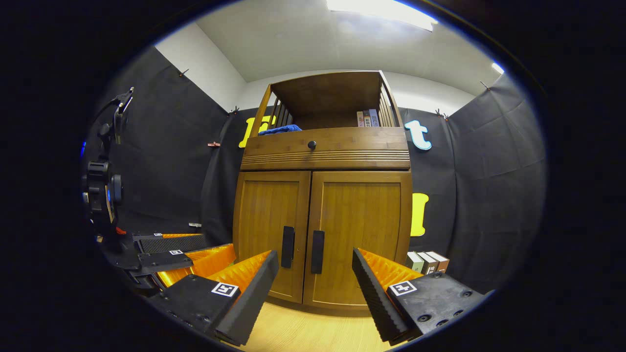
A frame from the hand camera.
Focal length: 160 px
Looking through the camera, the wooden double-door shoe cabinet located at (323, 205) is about 421 mm away.
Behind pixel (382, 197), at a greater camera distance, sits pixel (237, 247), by 86 mm.
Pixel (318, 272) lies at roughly 347 mm from the camera.
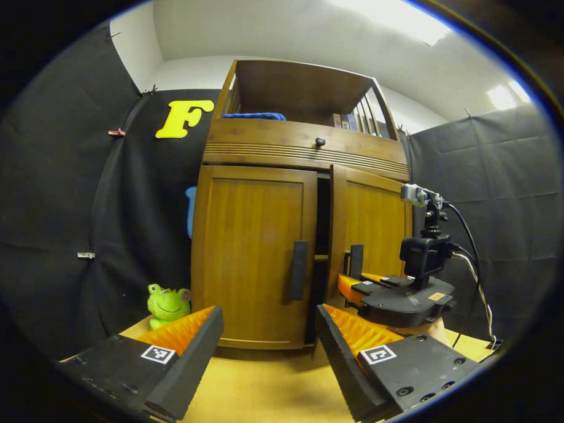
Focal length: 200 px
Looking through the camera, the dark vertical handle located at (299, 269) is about 398 mm away.
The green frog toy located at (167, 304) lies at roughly 433 mm from the camera.
